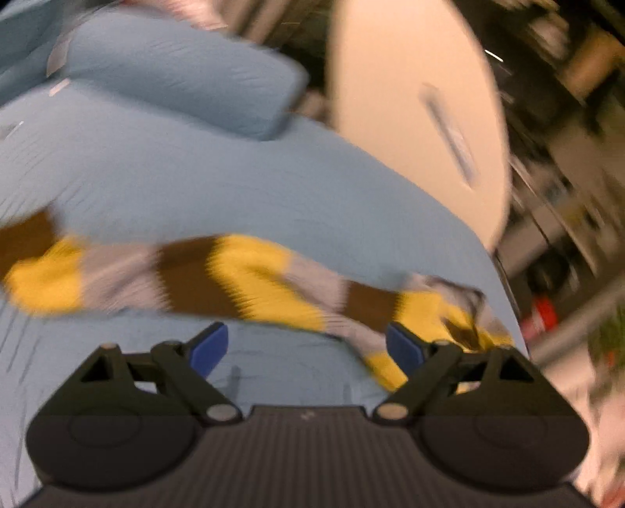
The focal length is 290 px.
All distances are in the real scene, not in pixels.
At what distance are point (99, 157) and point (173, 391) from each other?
38.2 cm

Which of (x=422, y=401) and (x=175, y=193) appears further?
(x=175, y=193)

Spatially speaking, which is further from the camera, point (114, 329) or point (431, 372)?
point (114, 329)

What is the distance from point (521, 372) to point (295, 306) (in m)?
0.237

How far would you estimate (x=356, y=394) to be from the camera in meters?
0.275

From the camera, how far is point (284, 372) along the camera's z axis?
253 millimetres

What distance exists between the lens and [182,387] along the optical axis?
0.071 m

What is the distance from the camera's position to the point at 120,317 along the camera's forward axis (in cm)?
20.4

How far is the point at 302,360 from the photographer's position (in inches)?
10.69

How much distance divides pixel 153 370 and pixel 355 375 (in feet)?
0.798

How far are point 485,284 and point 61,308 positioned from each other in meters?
0.818

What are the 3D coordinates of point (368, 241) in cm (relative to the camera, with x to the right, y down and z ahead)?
(9.7, -4.5, 47.7)

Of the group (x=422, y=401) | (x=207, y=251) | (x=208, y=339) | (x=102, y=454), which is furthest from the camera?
(x=207, y=251)

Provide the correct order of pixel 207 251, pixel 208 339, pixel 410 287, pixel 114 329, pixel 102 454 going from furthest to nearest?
pixel 410 287 > pixel 207 251 > pixel 114 329 > pixel 208 339 > pixel 102 454

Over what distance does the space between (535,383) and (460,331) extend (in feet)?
1.313

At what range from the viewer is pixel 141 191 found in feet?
0.992

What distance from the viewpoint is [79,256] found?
20.4cm

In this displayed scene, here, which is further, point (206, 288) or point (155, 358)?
point (206, 288)

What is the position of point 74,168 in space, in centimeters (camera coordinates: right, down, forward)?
(-30.2, -12.9, 26.8)

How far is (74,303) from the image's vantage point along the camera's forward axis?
183mm

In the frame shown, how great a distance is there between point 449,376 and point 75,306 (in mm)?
258

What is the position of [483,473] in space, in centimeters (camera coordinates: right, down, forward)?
(3.3, 3.9, 3.8)

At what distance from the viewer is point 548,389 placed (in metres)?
0.056
